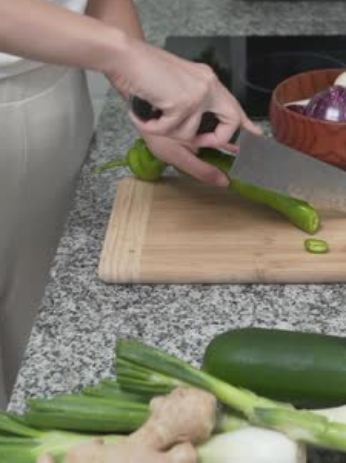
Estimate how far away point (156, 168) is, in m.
1.137
